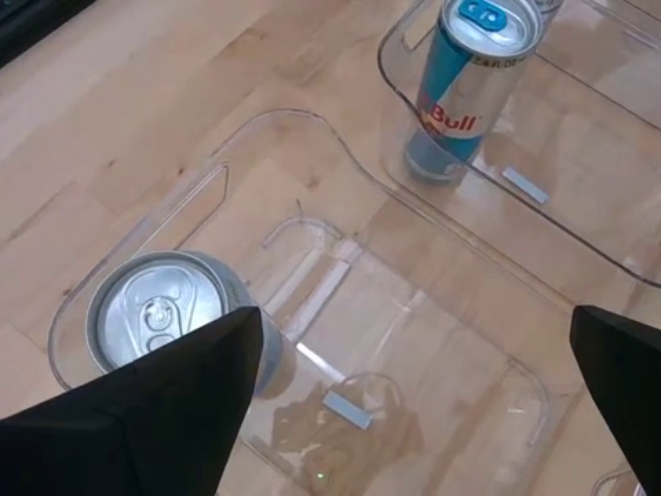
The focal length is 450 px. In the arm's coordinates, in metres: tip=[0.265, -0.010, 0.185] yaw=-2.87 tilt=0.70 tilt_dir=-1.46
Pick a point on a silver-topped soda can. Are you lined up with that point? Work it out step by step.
Silver-topped soda can: at (488, 29)
Going straight down, the gripper lands at: (354, 381)
Error right in the image ~ 0.053 m
Error up in the image ~ 0.162 m
Image right, in the arm's axes = (cos(yaw), sin(yaw)) = (cos(-2.87), sin(-2.87)) = (-0.963, -0.268)
Image up, in the arm's axes = (-sin(yaw), cos(yaw)) = (0.268, -0.963)
Move = error right * image right + error up * image up = 0.053 * (-0.963, -0.268) + 0.162 * (0.268, -0.963) = (-0.008, -0.170) m
Target = tip + move = (0.265, -0.010) + (-0.008, -0.170) = (0.257, -0.180) m
Length of the move = sqrt((-0.008)**2 + (-0.170)**2) = 0.170 m
Lined up (within 0.02 m)? 0.170 >= 0.02, so no
